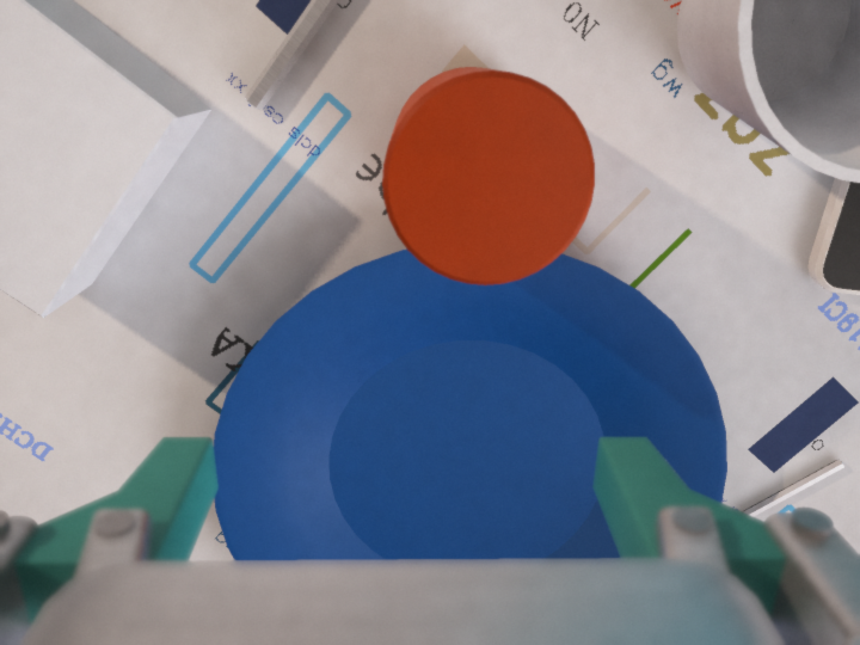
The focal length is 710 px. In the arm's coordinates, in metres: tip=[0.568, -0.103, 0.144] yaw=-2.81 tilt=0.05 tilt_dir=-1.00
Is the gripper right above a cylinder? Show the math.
Cylinder: pixel (487, 176)
Going straight down, the gripper lands at: (413, 232)
Gap right in the image ≈ 0.019 m
Gap up in the image ≈ 0.033 m
Image right, in the arm's axes = (cos(yaw), sin(yaw)) = (cos(-2.81), sin(-2.81)) = (-0.946, -0.326)
Image up, in the arm's axes = (-sin(yaw), cos(yaw)) = (0.326, -0.946)
Move = gap right × image right + gap up × image up = 0.019 × (-0.946, -0.326) + 0.033 × (0.326, -0.946) = (-0.007, -0.037) m
Goal = tip + move = (0.568, -0.103) + (-0.007, -0.037) = (0.561, -0.140) m
Distance to move = √((-0.007)² + (-0.037)²) = 0.038 m
Lined up (within 0.02 m)? 0.038 ≥ 0.02, so no
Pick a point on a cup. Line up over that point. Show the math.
Cup: pixel (788, 68)
Going straight down, the gripper lands at: (413, 232)
Gap right in the image ≈ 0.124 m
Gap up in the image ≈ 0.059 m
Image right, in the arm's axes = (cos(yaw), sin(yaw)) = (cos(-2.81), sin(-2.81)) = (-0.946, -0.326)
Image up, in the arm's axes = (-sin(yaw), cos(yaw)) = (0.326, -0.946)
Move = gap right × image right + gap up × image up = 0.124 × (-0.946, -0.326) + 0.059 × (0.326, -0.946) = (-0.098, -0.096) m
Goal = tip + move = (0.568, -0.103) + (-0.098, -0.096) = (0.470, -0.199) m
Distance to move = √((-0.098)² + (-0.096)²) = 0.137 m
Already lined up (within 0.02 m)? 0.137 ≥ 0.02, so no
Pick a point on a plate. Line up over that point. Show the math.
Plate: pixel (454, 417)
Going straight down, the gripper lands at: (413, 232)
Gap right in the image ≈ 0.017 m
Gap up in the image ≈ -0.073 m
Image right, in the arm's axes = (cos(yaw), sin(yaw)) = (cos(-2.81), sin(-2.81)) = (-0.946, -0.326)
Image up, in the arm's axes = (-sin(yaw), cos(yaw)) = (0.326, -0.946)
Move = gap right × image right + gap up × image up = 0.017 × (-0.946, -0.326) + (-0.073) × (0.326, -0.946) = (-0.040, 0.064) m
Goal = tip + move = (0.568, -0.103) + (-0.040, 0.064) = (0.528, -0.039) m
Distance to move = √((-0.040)² + 0.064²) = 0.075 m
Already lined up (within 0.02 m)? 0.075 ≥ 0.02, so no
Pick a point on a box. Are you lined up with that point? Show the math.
Box: pixel (77, 146)
Going straight down, the gripper lands at: (413, 232)
Gap right in the image ≈ -0.100 m
Gap up in the image ≈ 0.033 m
Image right, in the arm's axes = (cos(yaw), sin(yaw)) = (cos(-2.81), sin(-2.81)) = (-0.946, -0.326)
Image up, in the arm's axes = (-sin(yaw), cos(yaw)) = (0.326, -0.946)
Move = gap right × image right + gap up × image up = -0.100 × (-0.946, -0.326) + 0.033 × (0.326, -0.946) = (0.105, 0.001) m
Goal = tip + move = (0.568, -0.103) + (0.105, 0.001) = (0.673, -0.102) m
Distance to move = √(0.105² + 0.001²) = 0.105 m
Lined up (within 0.02 m)? 0.105 ≥ 0.02, so no
